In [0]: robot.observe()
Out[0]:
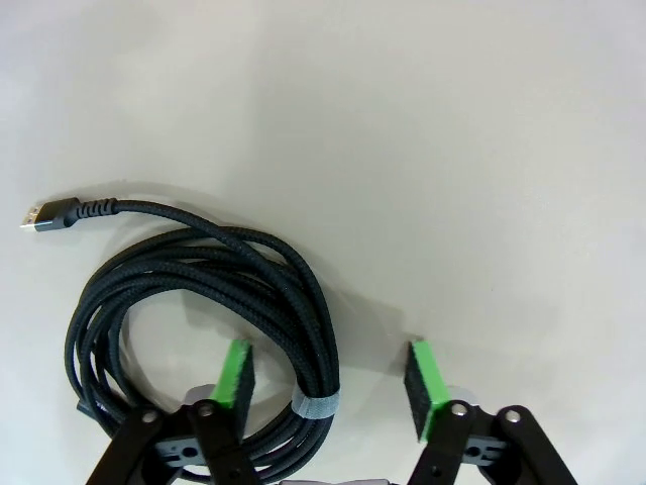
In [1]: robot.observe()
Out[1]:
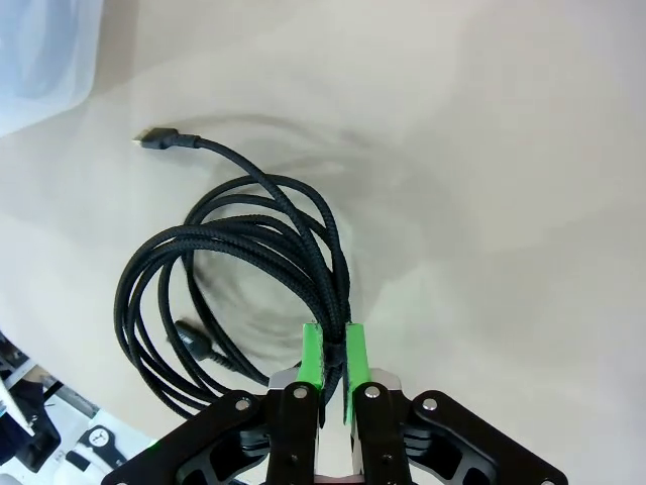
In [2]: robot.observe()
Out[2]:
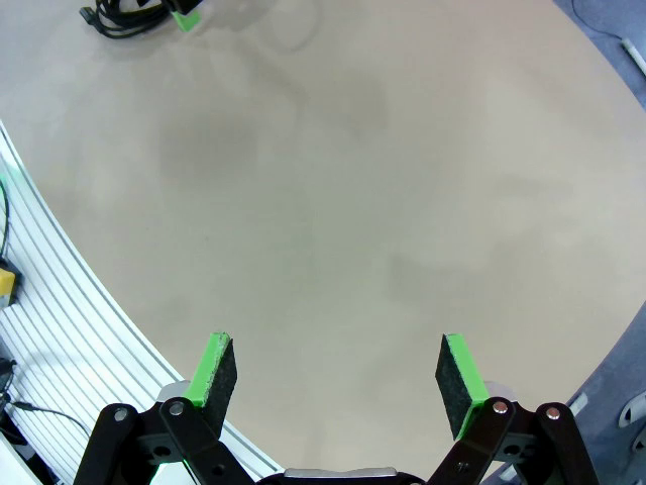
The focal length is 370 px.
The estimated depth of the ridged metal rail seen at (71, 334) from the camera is 51 centimetres.
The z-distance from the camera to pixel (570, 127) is 31 centimetres.
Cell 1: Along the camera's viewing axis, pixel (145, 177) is 21 centimetres out.
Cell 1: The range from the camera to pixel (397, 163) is 16 centimetres.
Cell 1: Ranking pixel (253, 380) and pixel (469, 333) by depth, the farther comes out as pixel (253, 380).
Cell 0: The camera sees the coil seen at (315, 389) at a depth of 14 centimetres.
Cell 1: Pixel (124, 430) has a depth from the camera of 53 centimetres.
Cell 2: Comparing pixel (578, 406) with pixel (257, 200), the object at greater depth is pixel (578, 406).
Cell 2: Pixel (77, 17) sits 34 centimetres from the camera.
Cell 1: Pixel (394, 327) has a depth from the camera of 20 centimetres.
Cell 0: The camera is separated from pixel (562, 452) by 18 centimetres.
